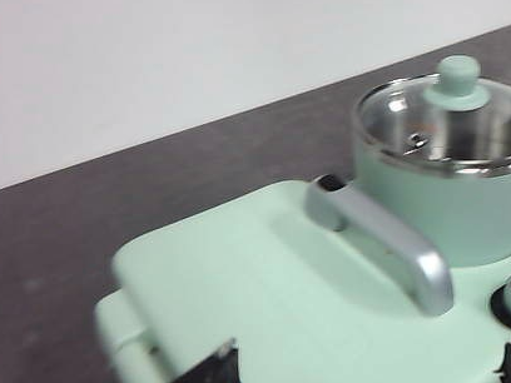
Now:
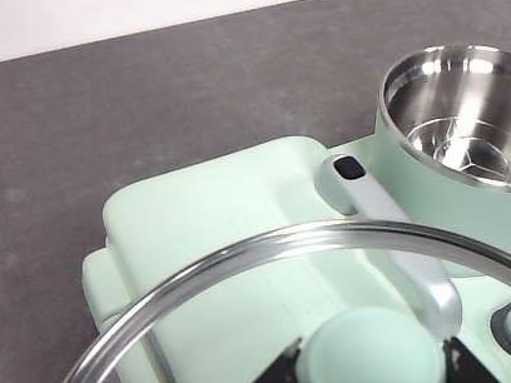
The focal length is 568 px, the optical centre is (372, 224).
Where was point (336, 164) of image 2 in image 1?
[319, 183]
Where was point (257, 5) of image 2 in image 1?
[245, 108]
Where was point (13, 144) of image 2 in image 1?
[31, 245]
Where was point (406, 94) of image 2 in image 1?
[377, 127]
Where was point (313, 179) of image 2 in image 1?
[303, 208]
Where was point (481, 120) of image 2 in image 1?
[450, 146]
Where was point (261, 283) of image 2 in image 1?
[262, 294]
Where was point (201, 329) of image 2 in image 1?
[208, 338]
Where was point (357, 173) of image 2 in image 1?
[339, 185]
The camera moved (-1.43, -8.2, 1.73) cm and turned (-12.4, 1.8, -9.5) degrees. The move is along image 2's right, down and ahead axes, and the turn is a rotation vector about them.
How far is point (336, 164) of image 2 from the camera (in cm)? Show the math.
In image 1: (319, 183)
Lens distortion: small
Without the rotation = (319, 183) rotated by (12.4, -1.8, 9.5) degrees = (317, 45)
Shift in y = 45 - 164 = -119 px
Pixels from centre = 45 - 224 = -179 px
Depth = (focal length * move down - pixels from centre * move ahead) / shift = (568 * (-8.2) - (-179) * 1.73) / (-119) = (-4657.6 - (-309.67)) / (-119) = -4347.93 / (-119) = 36.5 cm
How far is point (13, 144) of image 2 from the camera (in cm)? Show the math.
In image 1: (31, 245)
Lens distortion: small
Without the rotation = (31, 245) rotated by (12.4, -1.8, 9.5) degrees = (8, 59)
Shift in y = 59 - 144 = -85 px
Pixels from centre = 59 - 224 = -165 px
Depth = (focal length * move down - pixels from centre * move ahead) / shift = (568 * (-8.2) - (-165) * 1.73) / (-85) = (-4657.6 - (-285.45)) / (-85) = -4372.15 / (-85) = 51.4 cm
